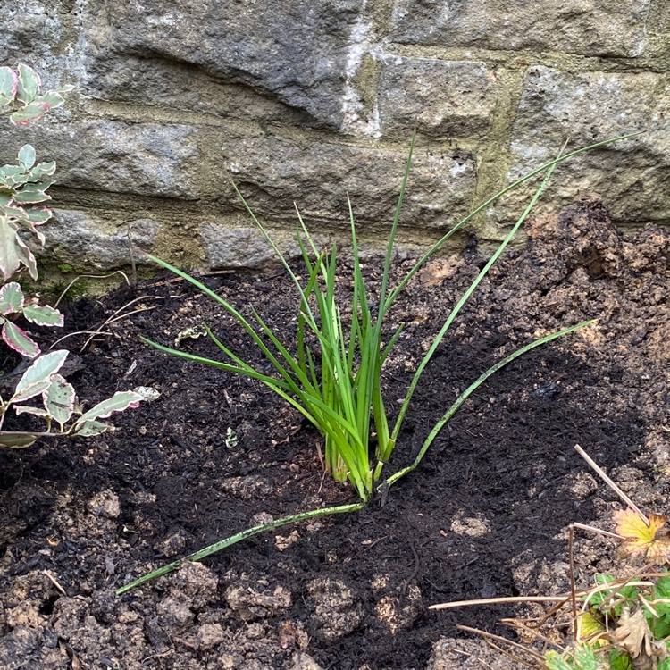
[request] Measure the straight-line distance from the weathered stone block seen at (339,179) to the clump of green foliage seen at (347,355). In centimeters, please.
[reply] Somewhere around 20.5 centimeters.
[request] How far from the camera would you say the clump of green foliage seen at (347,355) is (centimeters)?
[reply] That's 104.5 centimeters.
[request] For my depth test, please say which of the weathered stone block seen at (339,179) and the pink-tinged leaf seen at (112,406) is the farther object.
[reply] The weathered stone block.
